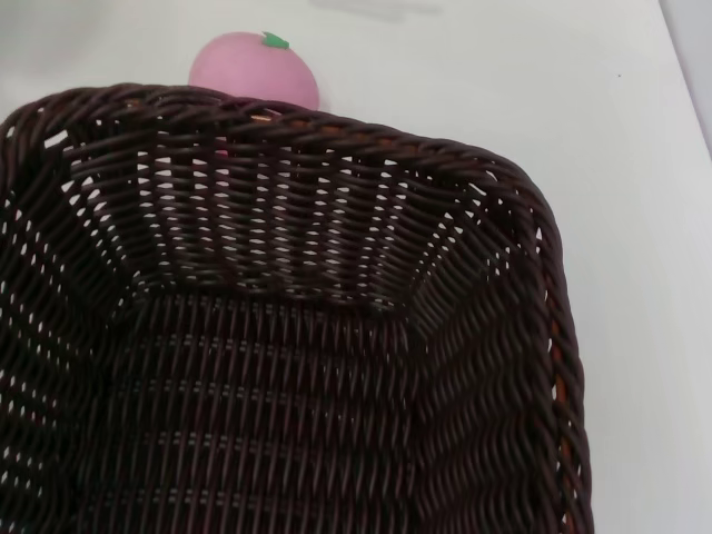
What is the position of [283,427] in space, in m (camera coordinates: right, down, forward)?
(-0.036, 0.071, 0.301)

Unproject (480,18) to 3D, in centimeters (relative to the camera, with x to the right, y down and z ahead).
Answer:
(7.9, -17.1, 46.2)

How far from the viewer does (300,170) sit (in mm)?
261

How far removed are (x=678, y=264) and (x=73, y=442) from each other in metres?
0.32

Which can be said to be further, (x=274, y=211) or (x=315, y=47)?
(x=315, y=47)

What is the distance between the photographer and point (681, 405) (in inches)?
13.32

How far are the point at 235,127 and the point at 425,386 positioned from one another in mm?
146

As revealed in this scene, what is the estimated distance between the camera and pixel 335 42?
42.7 centimetres

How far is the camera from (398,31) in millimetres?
442

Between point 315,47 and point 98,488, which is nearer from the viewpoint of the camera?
point 98,488

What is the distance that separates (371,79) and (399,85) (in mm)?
18

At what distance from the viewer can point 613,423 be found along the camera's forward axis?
13.06 inches

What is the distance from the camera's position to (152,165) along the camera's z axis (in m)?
0.26

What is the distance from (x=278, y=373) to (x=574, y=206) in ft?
0.66

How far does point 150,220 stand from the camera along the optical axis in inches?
11.16

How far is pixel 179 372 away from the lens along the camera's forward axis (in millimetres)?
304

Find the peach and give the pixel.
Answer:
(254, 69)
